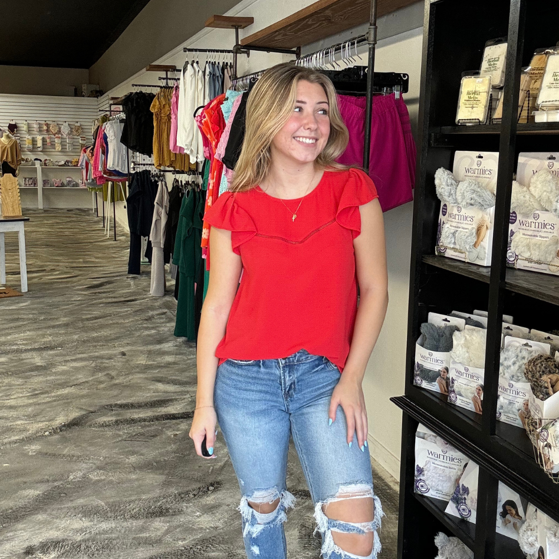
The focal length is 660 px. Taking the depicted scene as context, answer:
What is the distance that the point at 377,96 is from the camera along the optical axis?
2.61m

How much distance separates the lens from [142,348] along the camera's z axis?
5.05m

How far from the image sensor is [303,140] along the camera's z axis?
1.69 m

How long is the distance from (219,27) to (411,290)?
3.45m

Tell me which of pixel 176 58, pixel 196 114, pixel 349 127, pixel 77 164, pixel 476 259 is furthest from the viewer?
pixel 77 164

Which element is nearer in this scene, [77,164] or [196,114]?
[196,114]

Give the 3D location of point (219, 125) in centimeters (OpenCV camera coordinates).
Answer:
(-33, -84, 363)

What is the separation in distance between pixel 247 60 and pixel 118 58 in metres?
9.13

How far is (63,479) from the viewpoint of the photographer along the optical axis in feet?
9.98

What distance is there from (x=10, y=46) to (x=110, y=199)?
8.16 m

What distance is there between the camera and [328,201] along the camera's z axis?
1.73 metres

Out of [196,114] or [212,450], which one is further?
[196,114]

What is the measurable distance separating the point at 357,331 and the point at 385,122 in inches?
45.1

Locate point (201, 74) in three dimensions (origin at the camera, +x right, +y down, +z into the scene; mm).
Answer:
(-574, -1518, 4943)

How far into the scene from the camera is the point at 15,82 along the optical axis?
59.5 ft

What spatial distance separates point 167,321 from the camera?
5.84m

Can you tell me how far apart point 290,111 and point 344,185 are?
0.24m

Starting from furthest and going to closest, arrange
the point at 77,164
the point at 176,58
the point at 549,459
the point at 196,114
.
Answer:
the point at 77,164 → the point at 176,58 → the point at 196,114 → the point at 549,459

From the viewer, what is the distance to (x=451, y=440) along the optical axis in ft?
6.22

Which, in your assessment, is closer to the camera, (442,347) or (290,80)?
(290,80)

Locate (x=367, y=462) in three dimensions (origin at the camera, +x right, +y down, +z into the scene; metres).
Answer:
(0.22, 0.46, 1.65)

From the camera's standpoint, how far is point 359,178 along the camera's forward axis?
177cm

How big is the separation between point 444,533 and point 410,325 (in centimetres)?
72
